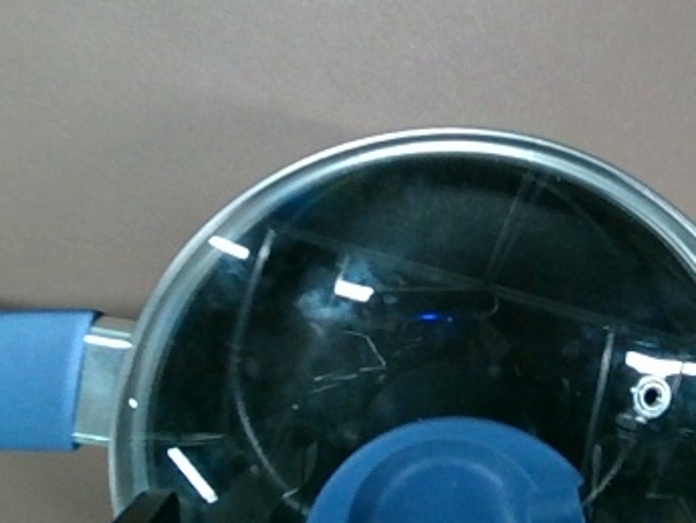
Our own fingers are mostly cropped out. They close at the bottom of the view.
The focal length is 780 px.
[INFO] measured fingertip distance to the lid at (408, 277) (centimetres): 6.0
